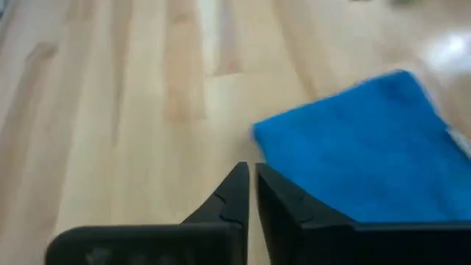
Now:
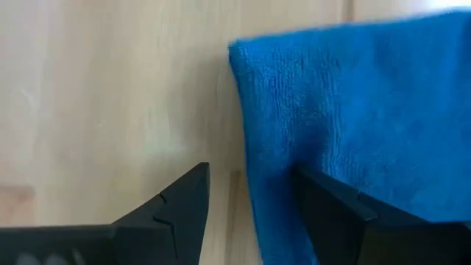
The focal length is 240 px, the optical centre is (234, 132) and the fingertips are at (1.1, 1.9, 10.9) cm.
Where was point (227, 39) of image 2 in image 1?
[246, 126]
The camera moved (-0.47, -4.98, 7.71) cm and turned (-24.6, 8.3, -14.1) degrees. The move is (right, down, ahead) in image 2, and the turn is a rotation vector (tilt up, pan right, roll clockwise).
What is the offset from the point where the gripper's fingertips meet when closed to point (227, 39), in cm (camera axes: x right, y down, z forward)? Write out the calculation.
Same point in image 1: (246, 126)
Lens distortion: small
Without the rotation = (246, 126) rotated by (24.6, -8.3, 14.1) degrees = (225, 15)
Disparity in y = 15 - 39 = -24 px
Pixels from centre = 15 - 132 = -117 px
Depth = (focal length * move down - pixels from centre * move ahead) / disparity = (240 * (-4.98) - (-117) * 7.71) / (-24) = (-1195.2 - (-902.07)) / (-24) = -293.13 / (-24) = 12.2 cm
Right of the camera = (x - centre x) * depth / focal length = (227 - 234) * 12.2 / 240 = -0.4 cm
Down from the camera = (y - centre y) * depth / focal length = (39 - 132) * 12.2 / 240 = -4.7 cm
From the fingertips = (right, down, depth) - fingertips = (-0.4, -4.7, 12.2) - (1.1, 1.9, 10.9) = (-1.5, -6.6, 1.3) cm
Between the fingers? no
